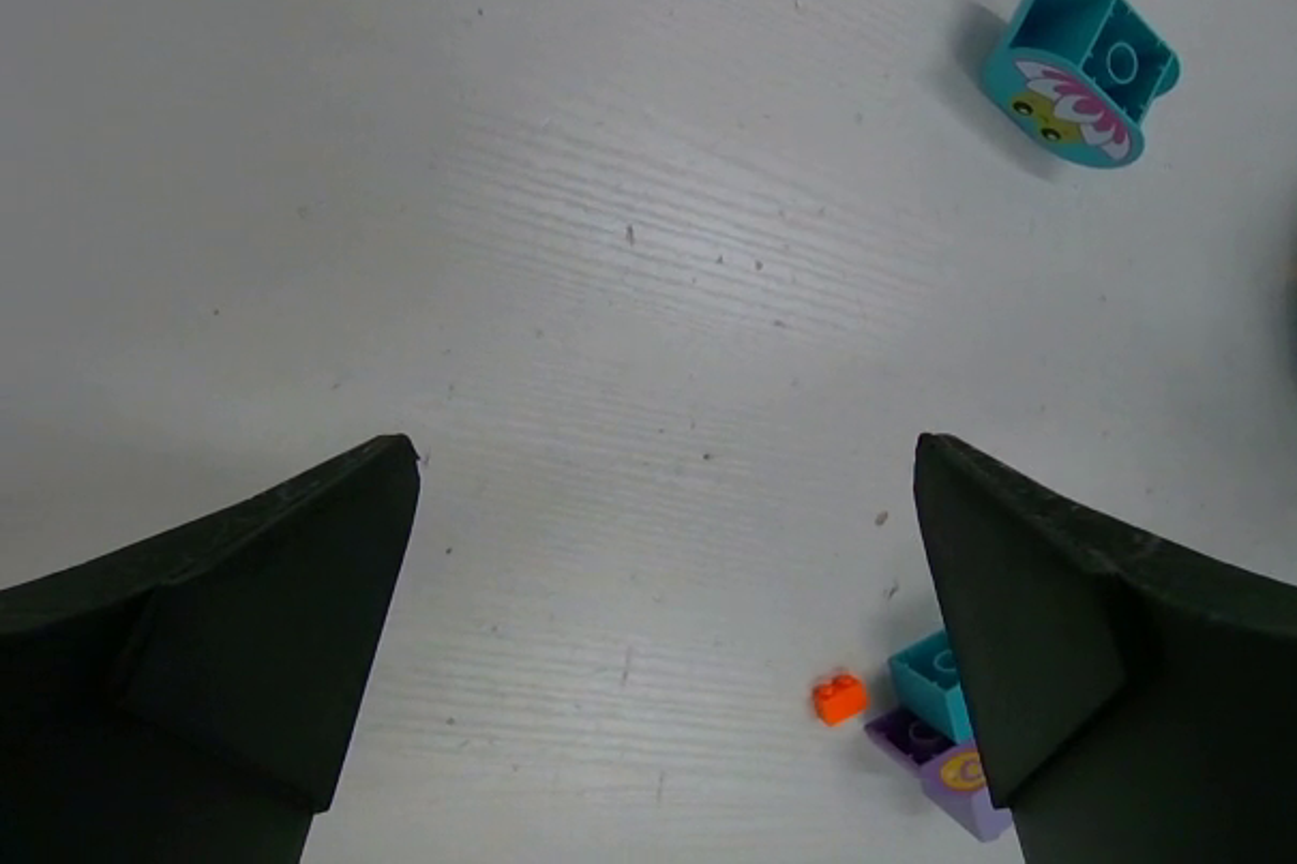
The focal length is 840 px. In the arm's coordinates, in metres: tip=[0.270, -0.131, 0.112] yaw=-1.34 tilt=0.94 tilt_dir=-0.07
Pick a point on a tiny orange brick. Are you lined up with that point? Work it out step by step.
Tiny orange brick: at (839, 697)
Spot straight below the gripper: (541, 415)
Error right in the picture ≈ 0.099 m
Error up in the picture ≈ -0.099 m
Picture right, in the arm's axes = (cos(yaw), sin(yaw)) = (cos(-1.34), sin(-1.34)) = (0.229, -0.973)
Picture up, in the arm's axes = (-sin(yaw), cos(yaw)) = (0.973, 0.229)
Move = error right × picture right + error up × picture up = 0.099 × (0.229, -0.973) + (-0.099) × (0.973, 0.229) = (-0.074, -0.119) m
New position = tip + move = (0.270, -0.131) + (-0.074, -0.119) = (0.196, -0.250) m
Length of the move = √((-0.074)² + (-0.119)²) = 0.140 m
Lined up (within 0.02 m)? 0.140 ≥ 0.02, so no
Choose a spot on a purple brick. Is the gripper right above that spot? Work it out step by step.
Purple brick: at (955, 770)
Spot straight below the gripper: (541, 415)
Error right in the picture ≈ 0.127 m
Error up in the picture ≈ -0.118 m
Picture right, in the arm's axes = (cos(yaw), sin(yaw)) = (cos(-1.34), sin(-1.34)) = (0.229, -0.973)
Picture up, in the arm's axes = (-sin(yaw), cos(yaw)) = (0.973, 0.229)
Move = error right × picture right + error up × picture up = 0.127 × (0.229, -0.973) + (-0.118) × (0.973, 0.229) = (-0.086, -0.151) m
New position = tip + move = (0.270, -0.131) + (-0.086, -0.151) = (0.184, -0.282) m
Length of the move = √((-0.086)² + (-0.151)²) = 0.174 m
Lined up (within 0.02 m)? 0.174 ≥ 0.02, so no
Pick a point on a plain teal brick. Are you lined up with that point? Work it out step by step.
Plain teal brick: at (935, 672)
Spot straight below the gripper: (541, 415)
Error right in the picture ≈ 0.130 m
Error up in the picture ≈ -0.091 m
Picture right, in the arm's axes = (cos(yaw), sin(yaw)) = (cos(-1.34), sin(-1.34)) = (0.229, -0.973)
Picture up, in the arm's axes = (-sin(yaw), cos(yaw)) = (0.973, 0.229)
Move = error right × picture right + error up × picture up = 0.130 × (0.229, -0.973) + (-0.091) × (0.973, 0.229) = (-0.059, -0.147) m
New position = tip + move = (0.270, -0.131) + (-0.059, -0.147) = (0.211, -0.278) m
Length of the move = √((-0.059)² + (-0.147)²) = 0.158 m
Lined up (within 0.02 m)? 0.158 ≥ 0.02, so no
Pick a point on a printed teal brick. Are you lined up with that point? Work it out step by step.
Printed teal brick: at (1083, 67)
Spot straight below the gripper: (541, 415)
Error right in the picture ≈ 0.169 m
Error up in the picture ≈ 0.109 m
Picture right, in the arm's axes = (cos(yaw), sin(yaw)) = (cos(-1.34), sin(-1.34)) = (0.229, -0.973)
Picture up, in the arm's axes = (-sin(yaw), cos(yaw)) = (0.973, 0.229)
Move = error right × picture right + error up × picture up = 0.169 × (0.229, -0.973) + 0.109 × (0.973, 0.229) = (0.145, -0.139) m
New position = tip + move = (0.270, -0.131) + (0.145, -0.139) = (0.415, -0.270) m
Length of the move = √(0.145² + (-0.139)²) = 0.201 m
Lined up (within 0.02 m)? 0.201 ≥ 0.02, so no
